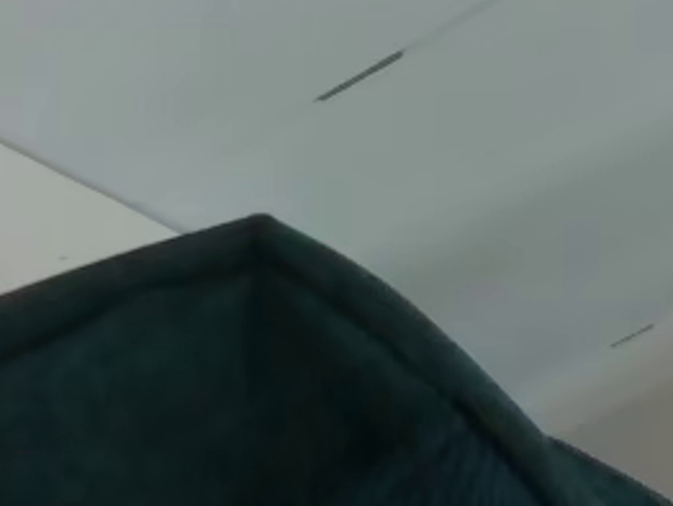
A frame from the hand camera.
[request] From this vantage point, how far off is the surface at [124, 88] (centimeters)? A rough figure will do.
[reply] 61 centimeters
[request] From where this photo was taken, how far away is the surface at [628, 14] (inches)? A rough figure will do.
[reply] 28 inches
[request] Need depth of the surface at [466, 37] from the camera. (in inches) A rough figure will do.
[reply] 27 inches
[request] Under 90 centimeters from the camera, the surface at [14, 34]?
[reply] yes
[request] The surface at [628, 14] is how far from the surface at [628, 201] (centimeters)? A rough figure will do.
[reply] 27 centimeters
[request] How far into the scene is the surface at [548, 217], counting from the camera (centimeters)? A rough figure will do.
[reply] 94 centimeters
